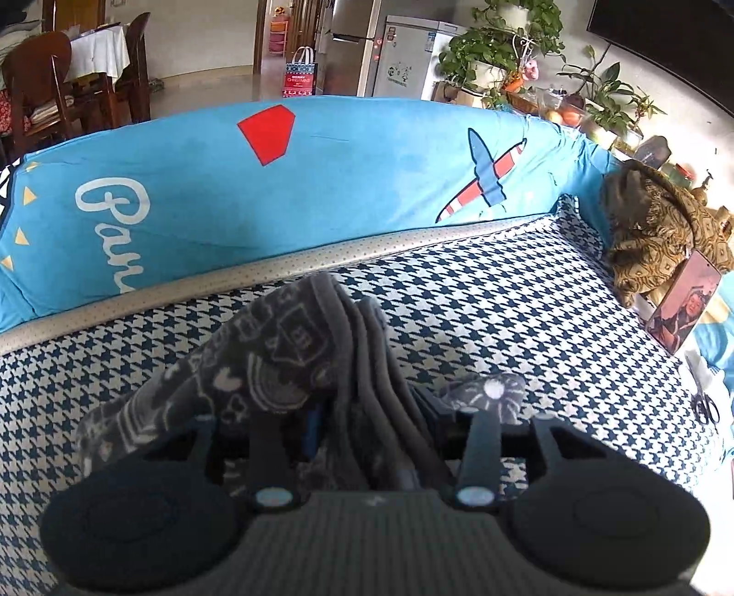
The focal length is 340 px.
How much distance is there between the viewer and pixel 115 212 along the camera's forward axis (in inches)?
10.09

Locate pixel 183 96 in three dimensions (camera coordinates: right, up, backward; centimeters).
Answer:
(-166.3, 191.6, -217.7)

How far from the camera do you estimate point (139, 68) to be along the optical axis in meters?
1.161

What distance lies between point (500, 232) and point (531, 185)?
0.112 metres

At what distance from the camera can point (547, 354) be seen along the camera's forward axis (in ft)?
1.132

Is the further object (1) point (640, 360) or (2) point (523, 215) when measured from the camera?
(2) point (523, 215)

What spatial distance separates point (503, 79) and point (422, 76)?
1.312ft

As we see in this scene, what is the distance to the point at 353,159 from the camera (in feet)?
1.163

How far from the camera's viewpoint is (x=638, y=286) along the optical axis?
403 millimetres

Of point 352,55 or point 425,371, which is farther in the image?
point 352,55

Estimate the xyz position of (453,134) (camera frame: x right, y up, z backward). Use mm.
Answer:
(102, 238, -393)

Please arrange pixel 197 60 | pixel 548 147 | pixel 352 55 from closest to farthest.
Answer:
pixel 548 147, pixel 352 55, pixel 197 60

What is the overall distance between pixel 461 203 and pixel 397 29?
5.536 ft

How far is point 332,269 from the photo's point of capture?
380mm

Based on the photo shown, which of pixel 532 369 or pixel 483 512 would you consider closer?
pixel 483 512

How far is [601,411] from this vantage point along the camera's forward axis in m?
0.306

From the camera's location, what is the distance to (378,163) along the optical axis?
0.370 metres

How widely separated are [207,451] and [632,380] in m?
0.458

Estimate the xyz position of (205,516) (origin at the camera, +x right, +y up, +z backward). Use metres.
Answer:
(-0.032, -0.038, -0.051)

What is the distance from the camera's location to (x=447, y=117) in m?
0.382

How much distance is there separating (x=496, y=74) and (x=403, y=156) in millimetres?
1258

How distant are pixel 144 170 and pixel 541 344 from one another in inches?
17.98

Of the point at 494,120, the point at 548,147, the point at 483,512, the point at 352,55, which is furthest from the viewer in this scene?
the point at 352,55
